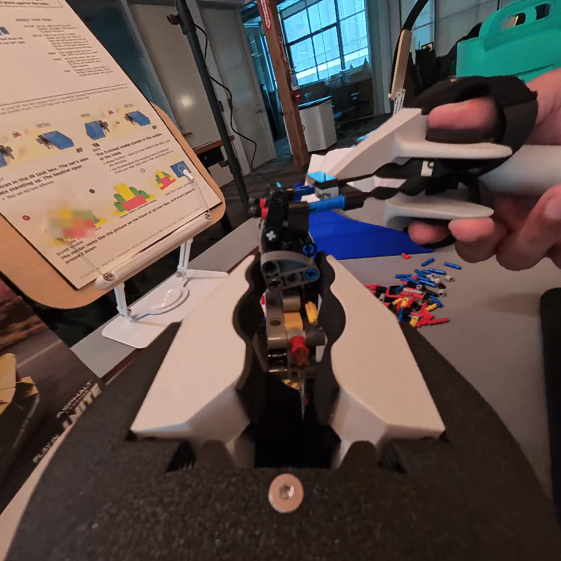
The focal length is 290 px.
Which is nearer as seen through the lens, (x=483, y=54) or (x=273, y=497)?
(x=273, y=497)

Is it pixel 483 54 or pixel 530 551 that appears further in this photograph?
pixel 483 54

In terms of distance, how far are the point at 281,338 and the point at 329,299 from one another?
1.26 inches

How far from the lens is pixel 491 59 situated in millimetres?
922

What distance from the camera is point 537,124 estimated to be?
147 mm

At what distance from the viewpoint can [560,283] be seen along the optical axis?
33.4 cm

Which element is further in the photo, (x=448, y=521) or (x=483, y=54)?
(x=483, y=54)

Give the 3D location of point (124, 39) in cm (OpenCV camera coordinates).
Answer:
(-189.1, -291.8, 372.7)

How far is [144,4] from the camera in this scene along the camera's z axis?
12.611 feet

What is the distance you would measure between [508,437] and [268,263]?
0.314 feet

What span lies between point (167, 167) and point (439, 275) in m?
0.470

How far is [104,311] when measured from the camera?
6.761ft

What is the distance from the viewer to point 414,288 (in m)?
0.393

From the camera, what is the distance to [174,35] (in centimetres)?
415.8

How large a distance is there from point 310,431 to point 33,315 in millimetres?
337

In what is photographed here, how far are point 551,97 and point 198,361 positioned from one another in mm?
201

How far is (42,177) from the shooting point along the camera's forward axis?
15.43 inches

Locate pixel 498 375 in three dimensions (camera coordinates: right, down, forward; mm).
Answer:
(208, 92, 262)

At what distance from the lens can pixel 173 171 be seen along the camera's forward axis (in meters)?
0.512

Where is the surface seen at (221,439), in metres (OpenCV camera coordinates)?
(-0.014, 0.038, 0.066)

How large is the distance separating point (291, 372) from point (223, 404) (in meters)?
0.063
